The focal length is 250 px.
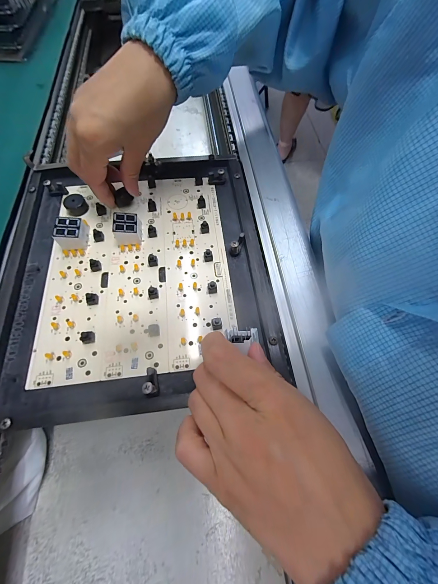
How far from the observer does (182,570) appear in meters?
0.228

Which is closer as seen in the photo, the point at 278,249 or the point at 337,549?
the point at 337,549

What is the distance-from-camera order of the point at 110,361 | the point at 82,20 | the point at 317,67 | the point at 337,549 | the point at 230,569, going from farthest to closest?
the point at 82,20 → the point at 317,67 → the point at 230,569 → the point at 110,361 → the point at 337,549

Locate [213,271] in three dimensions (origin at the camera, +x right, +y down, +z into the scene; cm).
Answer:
(-0.5, -1.9, 24.3)

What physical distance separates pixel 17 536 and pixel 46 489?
38mm

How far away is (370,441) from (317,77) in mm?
337

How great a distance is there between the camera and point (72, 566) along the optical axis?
0.230 meters

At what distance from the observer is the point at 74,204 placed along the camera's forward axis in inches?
10.32

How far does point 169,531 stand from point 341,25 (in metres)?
0.487

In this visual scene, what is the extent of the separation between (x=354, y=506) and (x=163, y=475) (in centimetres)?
21.0

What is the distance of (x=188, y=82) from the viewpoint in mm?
194

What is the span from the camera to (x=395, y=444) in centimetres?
15.7

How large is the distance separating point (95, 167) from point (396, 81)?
231mm

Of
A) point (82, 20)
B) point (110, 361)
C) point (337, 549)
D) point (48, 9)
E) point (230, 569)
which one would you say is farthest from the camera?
point (82, 20)

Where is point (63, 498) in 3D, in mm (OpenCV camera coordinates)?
(-153, 204, 251)

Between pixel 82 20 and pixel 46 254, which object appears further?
pixel 82 20

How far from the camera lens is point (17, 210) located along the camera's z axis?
0.261 metres

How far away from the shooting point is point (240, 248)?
25.4 cm

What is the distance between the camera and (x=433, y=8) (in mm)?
148

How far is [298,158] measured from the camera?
5.265 feet

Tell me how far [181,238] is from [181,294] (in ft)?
0.205

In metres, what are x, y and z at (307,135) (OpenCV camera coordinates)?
(0.532, -0.938, 1.524)

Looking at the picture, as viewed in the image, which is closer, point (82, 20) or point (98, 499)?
point (98, 499)
